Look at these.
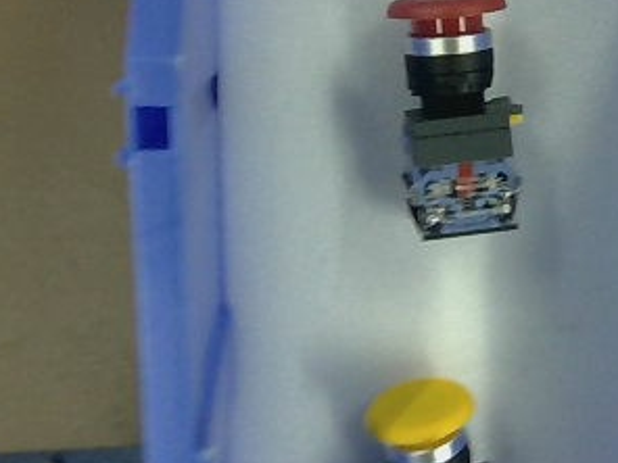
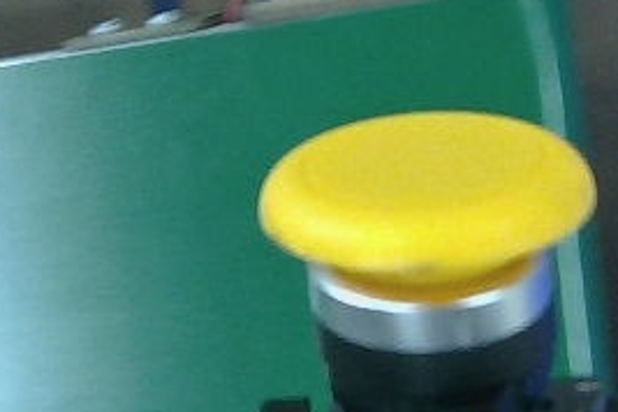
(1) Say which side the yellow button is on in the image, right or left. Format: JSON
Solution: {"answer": "right"}
